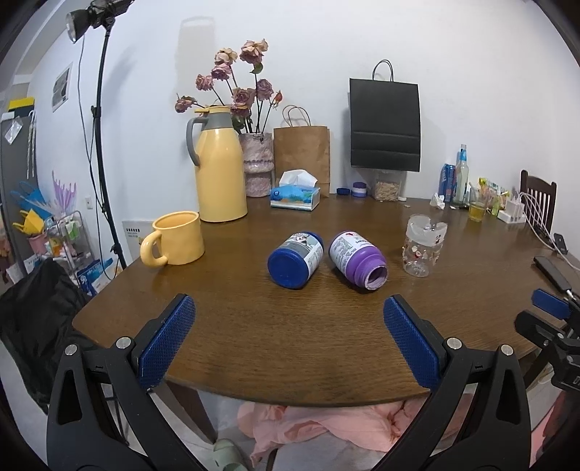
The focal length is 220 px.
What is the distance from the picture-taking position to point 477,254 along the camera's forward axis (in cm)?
37.8

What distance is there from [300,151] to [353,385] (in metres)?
0.76

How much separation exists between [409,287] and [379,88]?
658 millimetres

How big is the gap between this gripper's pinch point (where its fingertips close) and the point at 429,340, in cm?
8.5

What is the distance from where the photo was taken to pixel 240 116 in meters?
0.69

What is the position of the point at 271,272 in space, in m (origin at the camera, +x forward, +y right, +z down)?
(0.321, -0.024, 0.060)

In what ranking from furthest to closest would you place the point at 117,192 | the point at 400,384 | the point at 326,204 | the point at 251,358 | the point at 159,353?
the point at 117,192
the point at 326,204
the point at 251,358
the point at 400,384
the point at 159,353

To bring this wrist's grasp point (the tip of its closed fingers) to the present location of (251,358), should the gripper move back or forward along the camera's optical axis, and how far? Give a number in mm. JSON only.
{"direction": "forward", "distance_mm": 76}

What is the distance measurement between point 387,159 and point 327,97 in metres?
0.33

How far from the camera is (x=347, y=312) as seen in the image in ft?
0.89

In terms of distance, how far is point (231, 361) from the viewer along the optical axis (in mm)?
202

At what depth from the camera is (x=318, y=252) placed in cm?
33.1

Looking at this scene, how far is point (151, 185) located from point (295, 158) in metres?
0.76

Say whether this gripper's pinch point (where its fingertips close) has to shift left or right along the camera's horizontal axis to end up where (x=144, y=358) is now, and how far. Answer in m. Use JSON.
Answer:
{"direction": "left", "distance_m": 0.050}

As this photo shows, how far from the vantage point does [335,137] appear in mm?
802

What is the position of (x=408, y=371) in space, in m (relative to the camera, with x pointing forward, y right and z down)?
(0.173, 0.125, 0.147)

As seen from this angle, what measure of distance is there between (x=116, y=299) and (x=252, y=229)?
347mm

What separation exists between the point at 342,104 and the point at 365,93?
5.26 inches

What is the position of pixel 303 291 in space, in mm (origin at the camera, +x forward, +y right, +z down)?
(316, 23, 89)

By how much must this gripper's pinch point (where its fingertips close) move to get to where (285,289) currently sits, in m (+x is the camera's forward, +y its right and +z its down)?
(0.190, -0.003, 0.051)

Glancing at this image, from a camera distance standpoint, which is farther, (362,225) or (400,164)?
(400,164)

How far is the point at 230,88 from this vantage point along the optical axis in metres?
0.73

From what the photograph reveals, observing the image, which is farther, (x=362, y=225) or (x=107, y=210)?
(x=107, y=210)

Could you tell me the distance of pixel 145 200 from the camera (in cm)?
102.0

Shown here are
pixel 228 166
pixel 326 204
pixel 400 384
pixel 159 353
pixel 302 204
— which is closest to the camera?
pixel 159 353

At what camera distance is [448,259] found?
0.37m
